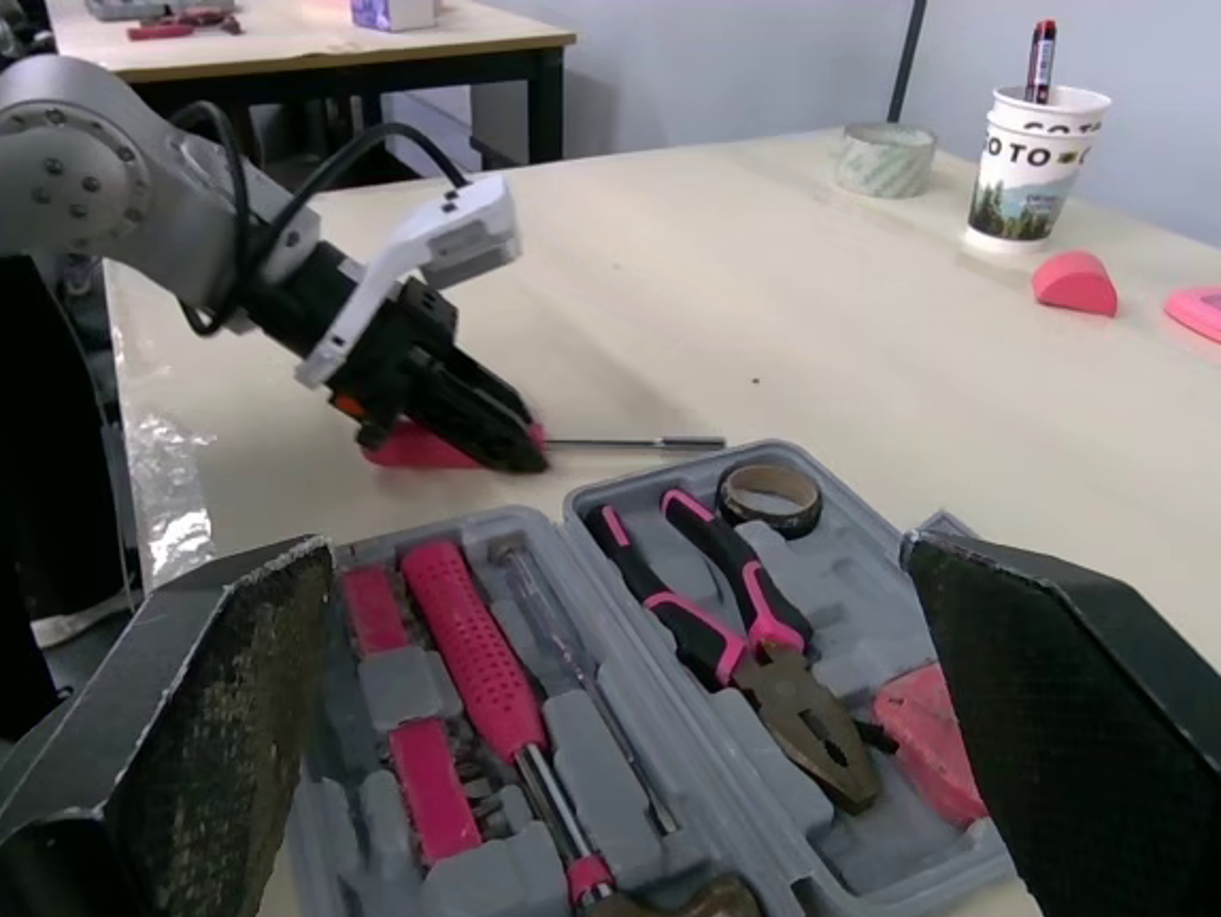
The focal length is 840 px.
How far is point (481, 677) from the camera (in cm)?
27.0
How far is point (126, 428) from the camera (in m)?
0.415
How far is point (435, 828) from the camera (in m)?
0.230
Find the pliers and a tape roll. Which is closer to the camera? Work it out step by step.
Pliers: pixel (764, 664), depth ≈ 28.5 cm
Tape roll: pixel (888, 158), depth ≈ 71.8 cm
Comparison: 28.5 < 71.8
Closer to the camera: pliers
